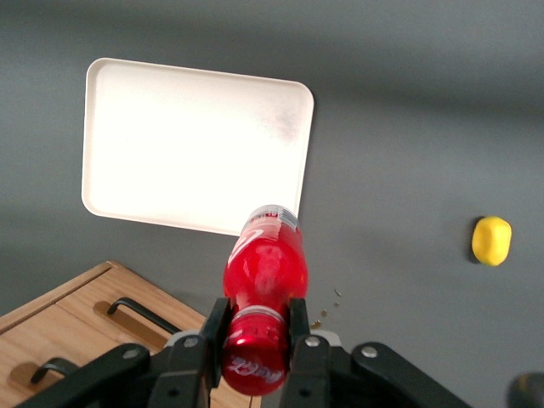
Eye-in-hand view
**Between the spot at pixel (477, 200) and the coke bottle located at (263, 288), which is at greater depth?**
The spot at pixel (477, 200).

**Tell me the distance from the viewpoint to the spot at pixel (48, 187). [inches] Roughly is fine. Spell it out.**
Twenty-three inches.

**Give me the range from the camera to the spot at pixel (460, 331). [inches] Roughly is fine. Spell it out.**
Twenty-three inches.

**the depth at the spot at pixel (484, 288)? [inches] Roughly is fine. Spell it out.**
Twenty-three inches.

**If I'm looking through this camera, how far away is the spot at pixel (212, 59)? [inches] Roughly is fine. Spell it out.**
Twenty-one inches.

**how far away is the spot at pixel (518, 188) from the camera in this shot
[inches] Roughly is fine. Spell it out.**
Twenty-two inches.

